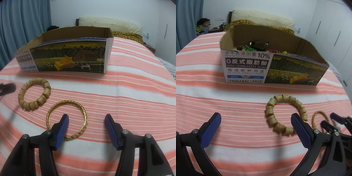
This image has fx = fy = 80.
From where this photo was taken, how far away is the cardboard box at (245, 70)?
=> Roughly 6.0 inches
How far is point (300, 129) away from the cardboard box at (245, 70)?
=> Roughly 5.2 inches
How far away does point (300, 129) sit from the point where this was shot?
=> Roughly 3.2 inches
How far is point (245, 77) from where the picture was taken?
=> Roughly 6.6 inches
